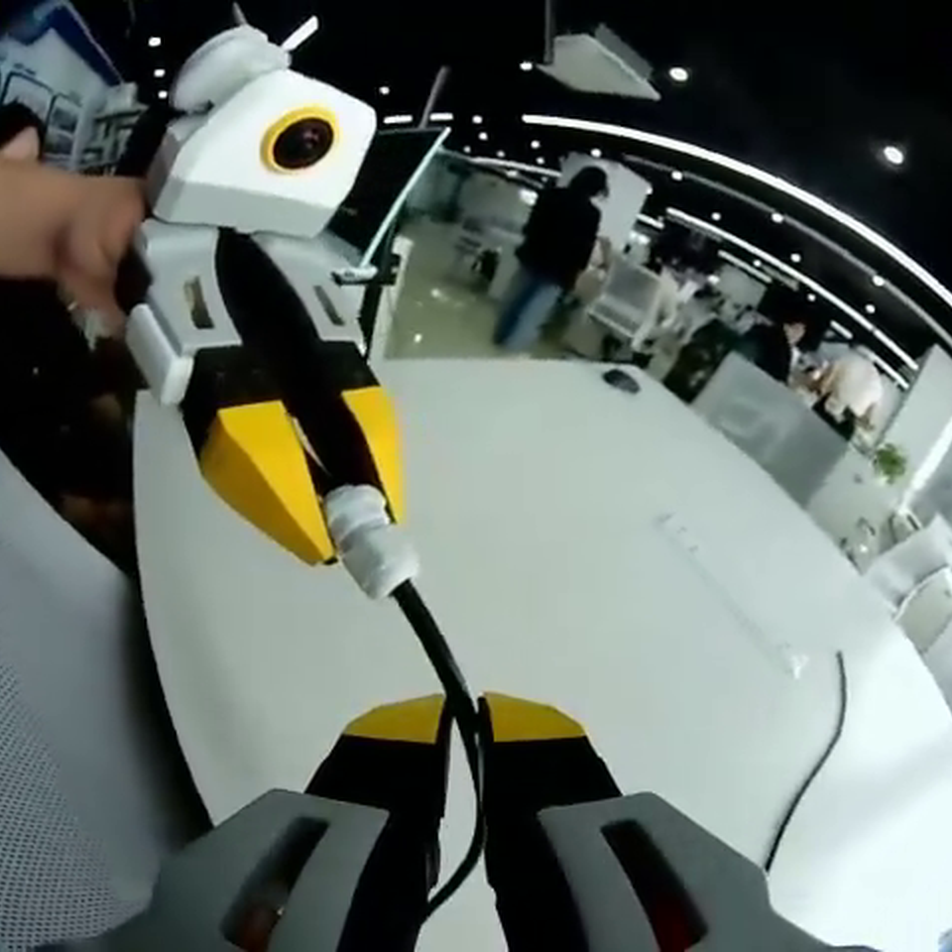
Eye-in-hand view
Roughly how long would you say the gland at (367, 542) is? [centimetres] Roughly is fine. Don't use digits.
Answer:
three centimetres
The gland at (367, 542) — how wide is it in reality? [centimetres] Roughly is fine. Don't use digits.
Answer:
two centimetres
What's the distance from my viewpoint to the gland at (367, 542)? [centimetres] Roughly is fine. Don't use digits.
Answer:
eleven centimetres
